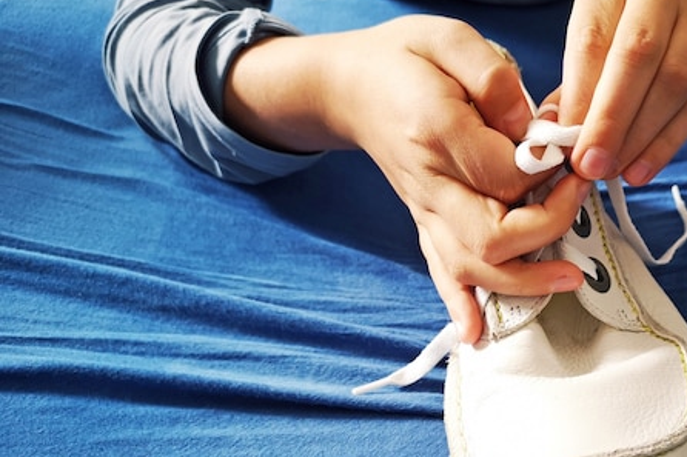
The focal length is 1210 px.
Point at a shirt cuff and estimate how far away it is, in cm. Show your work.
Location: (211, 100)
Opposite edges: (228, 13), (247, 182)
Apparent span = √((247 − 228)² + (182 − 13)²) = 170 px
Actual span ≈ 5.8 cm
Depth = focal length × actual span / apparent span = 1210 × 5.8 / 170 = 41.3 cm
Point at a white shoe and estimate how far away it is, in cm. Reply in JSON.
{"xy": [584, 399], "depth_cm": 32.4}
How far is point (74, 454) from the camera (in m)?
0.333
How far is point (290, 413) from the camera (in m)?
0.357
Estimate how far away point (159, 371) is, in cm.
35.2
